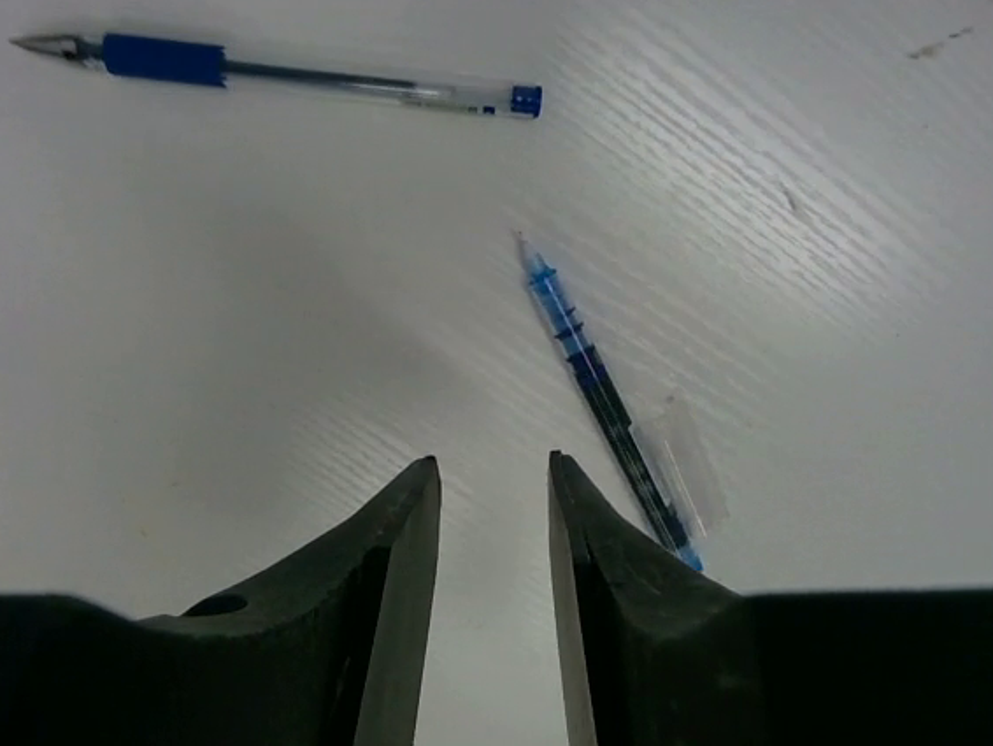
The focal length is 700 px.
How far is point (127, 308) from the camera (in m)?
0.20
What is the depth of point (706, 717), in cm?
3.7
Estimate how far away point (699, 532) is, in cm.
22.7
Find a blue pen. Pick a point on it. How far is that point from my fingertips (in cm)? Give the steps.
Where the fingertips would meet: at (493, 468), depth ≈ 14.9 cm
Blue pen: at (130, 57), depth ≈ 17.6 cm
Forward = object depth - fingertip depth = 17.6 - 14.9 = 2.7 cm
Right of the fingertips ≈ -9.4 cm
Down from the fingertips ≈ -10.2 cm
Total distance = √(forward² + right² + down²) = √(2.7² + (-9.4)² + (-10.2)²) = 14.1 cm
